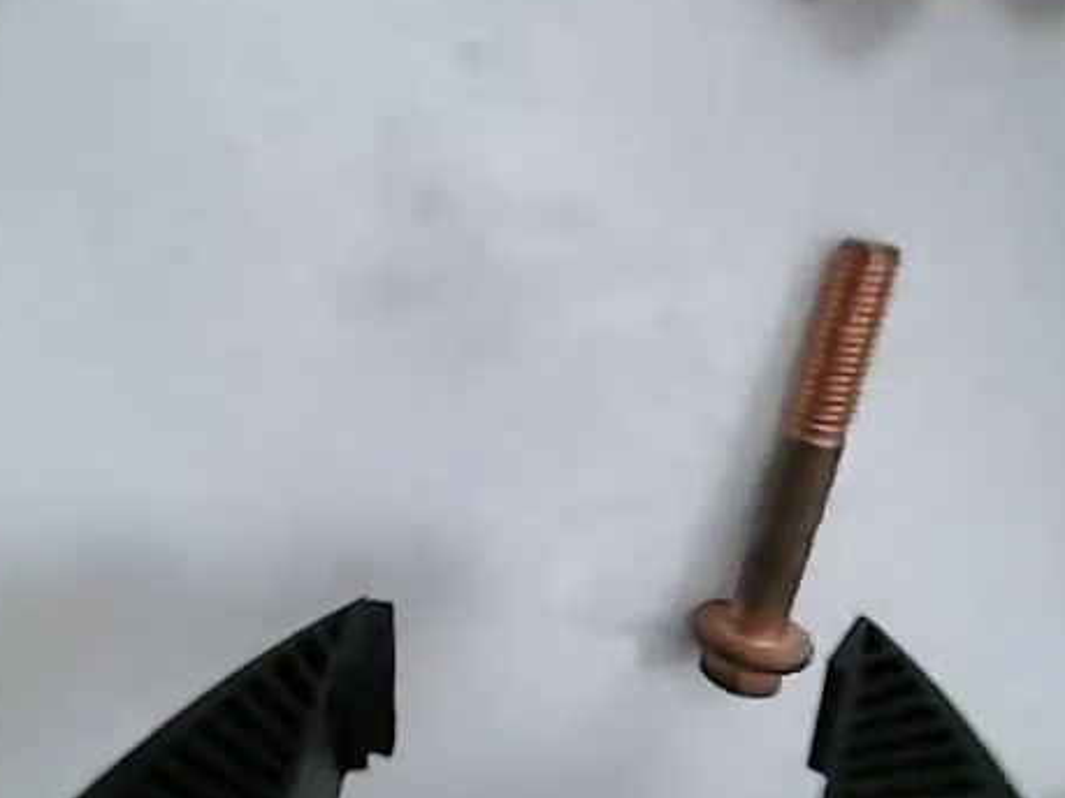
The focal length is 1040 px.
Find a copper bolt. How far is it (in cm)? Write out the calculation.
Location: (797, 476)
Edges: (737, 695), (840, 242)
Span in pixels = sqrt((840 - 737)^2 + (695 - 242)^2) = 465 px
True span ≈ 7.8 cm
Depth = focal length * true span / span in pixels = 1040 * 7.8 / 465 = 17.4 cm
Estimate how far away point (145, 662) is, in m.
0.175
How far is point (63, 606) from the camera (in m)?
0.168
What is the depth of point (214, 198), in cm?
14.1
